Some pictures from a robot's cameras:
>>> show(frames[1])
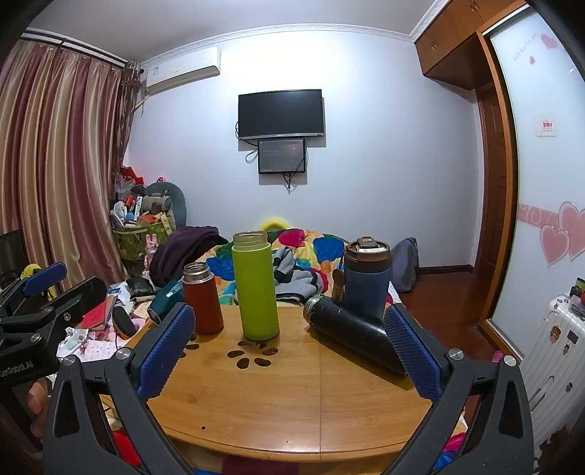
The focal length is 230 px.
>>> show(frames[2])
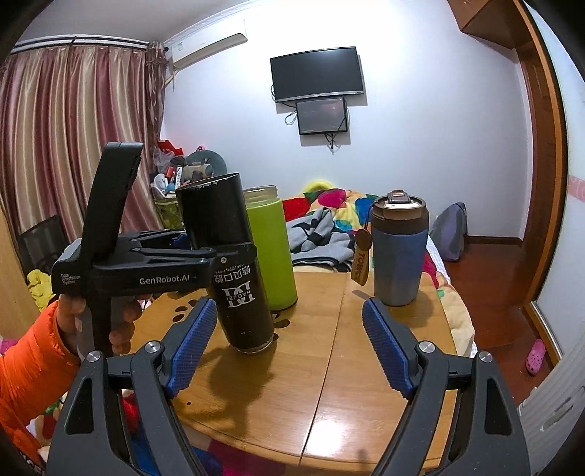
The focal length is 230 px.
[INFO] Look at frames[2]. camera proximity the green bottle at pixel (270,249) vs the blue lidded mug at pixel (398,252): the blue lidded mug
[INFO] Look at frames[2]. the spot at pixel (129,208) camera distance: 5.3 feet
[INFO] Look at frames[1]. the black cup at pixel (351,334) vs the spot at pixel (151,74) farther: the spot at pixel (151,74)
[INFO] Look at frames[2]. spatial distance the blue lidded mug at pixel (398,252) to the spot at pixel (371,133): 5.5 feet
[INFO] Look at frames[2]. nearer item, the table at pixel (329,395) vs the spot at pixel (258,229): the table at pixel (329,395)
